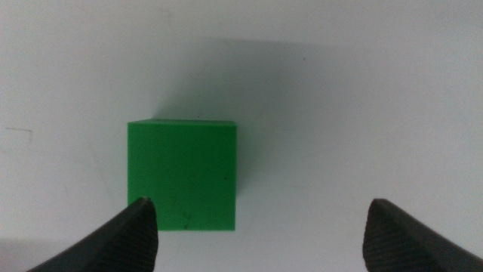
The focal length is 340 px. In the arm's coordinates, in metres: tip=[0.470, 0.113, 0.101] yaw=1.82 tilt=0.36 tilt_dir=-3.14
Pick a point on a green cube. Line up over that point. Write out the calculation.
Green cube: pixel (182, 150)
Where the gripper would land: (238, 190)
Gap right in the image ~ -0.029 m
Gap up in the image ~ 0.027 m
Image right, in the arm's axes = (cos(yaw), sin(yaw)) = (cos(1.82), sin(1.82)) = (-0.247, 0.969)
Image up, in the arm's axes = (-sin(yaw), cos(yaw)) = (-0.969, -0.247)
Move = gap right * image right + gap up * image up = -0.029 * (-0.247, 0.969) + 0.027 * (-0.969, -0.247) = (-0.019, -0.035) m
Goal = tip + move = (0.470, 0.113) + (-0.019, -0.035) = (0.451, 0.078) m
Distance to move = sqrt((-0.019)**2 + (-0.035)**2) = 0.040 m
Lined up already (within 0.02 m)? 0.040 >= 0.02, so no
